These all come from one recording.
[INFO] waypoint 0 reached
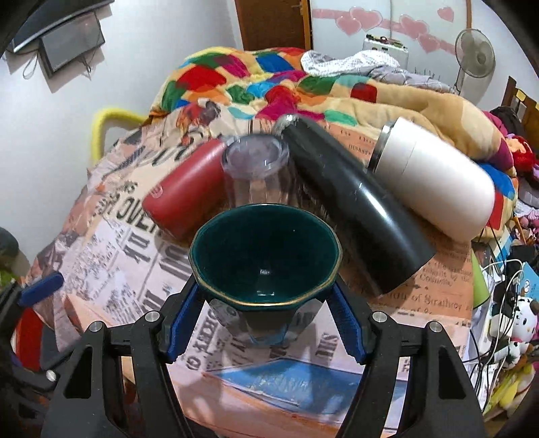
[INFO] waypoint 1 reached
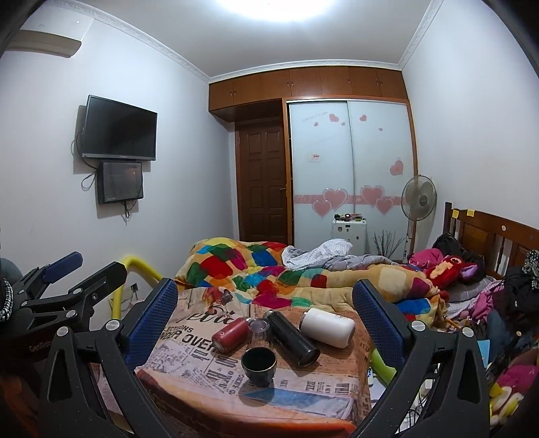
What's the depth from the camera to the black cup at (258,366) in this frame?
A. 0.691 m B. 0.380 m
B.
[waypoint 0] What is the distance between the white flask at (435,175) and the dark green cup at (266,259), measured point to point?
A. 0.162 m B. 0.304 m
A.
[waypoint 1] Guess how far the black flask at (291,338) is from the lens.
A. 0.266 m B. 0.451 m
B.
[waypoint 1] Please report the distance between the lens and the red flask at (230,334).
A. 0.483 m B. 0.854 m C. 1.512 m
A.
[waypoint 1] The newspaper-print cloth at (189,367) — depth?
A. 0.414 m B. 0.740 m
A.
